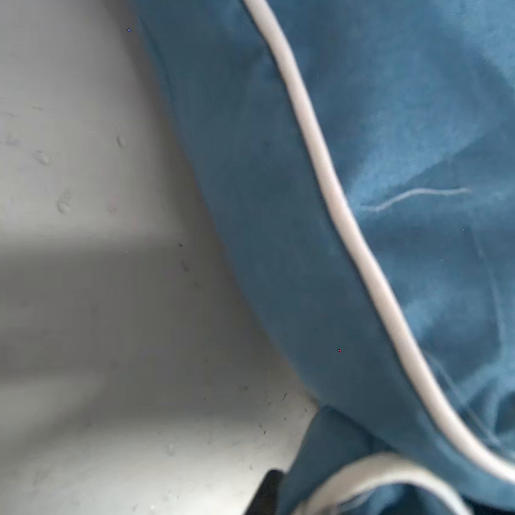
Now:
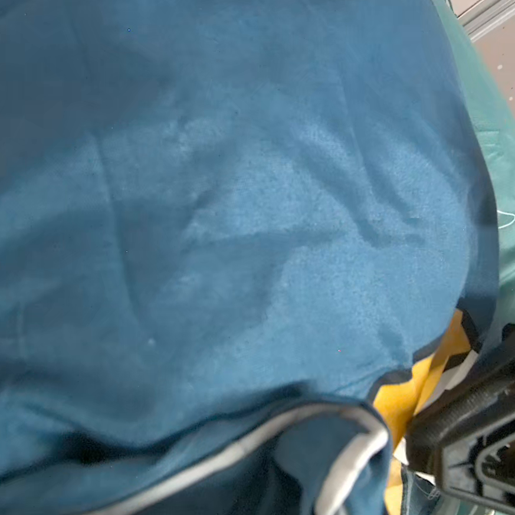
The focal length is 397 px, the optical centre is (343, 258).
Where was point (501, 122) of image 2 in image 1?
out of view
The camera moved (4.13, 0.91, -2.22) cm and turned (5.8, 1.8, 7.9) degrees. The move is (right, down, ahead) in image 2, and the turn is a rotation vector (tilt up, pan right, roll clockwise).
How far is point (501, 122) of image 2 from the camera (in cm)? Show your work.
Match in image 1: out of view, so can't triangulate
Depth ~ 42.3 cm
